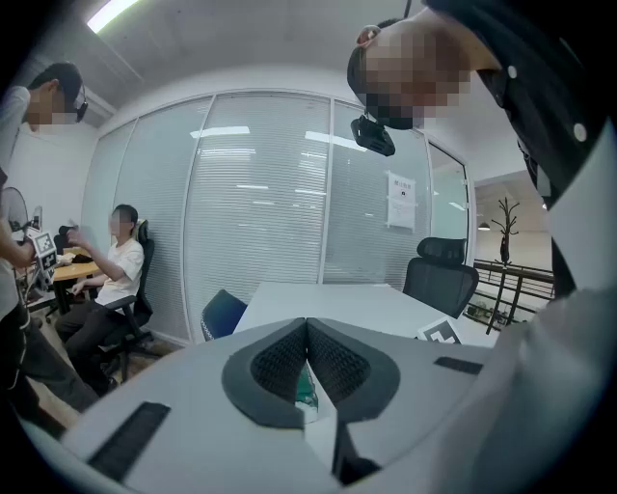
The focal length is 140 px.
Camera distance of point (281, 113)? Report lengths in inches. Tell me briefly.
From the lens, point (281, 113) is about 36.9 inches away.
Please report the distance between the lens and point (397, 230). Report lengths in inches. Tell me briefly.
Measured from the camera, point (397, 230) is 44.3 inches away.
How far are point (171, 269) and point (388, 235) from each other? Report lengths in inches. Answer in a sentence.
Taking depth into account, point (171, 269) and point (388, 235) are 71.9 inches apart.
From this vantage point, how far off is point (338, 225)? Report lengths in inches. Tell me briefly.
Along the camera's viewing axis, point (338, 225) is 41.8 inches out.
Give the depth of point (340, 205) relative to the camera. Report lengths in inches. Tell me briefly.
Point (340, 205) lies at roughly 41.4 inches from the camera.
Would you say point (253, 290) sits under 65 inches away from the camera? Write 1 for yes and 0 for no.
1
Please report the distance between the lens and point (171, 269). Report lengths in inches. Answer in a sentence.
From where the picture was taken, point (171, 269) is about 36.9 inches away.
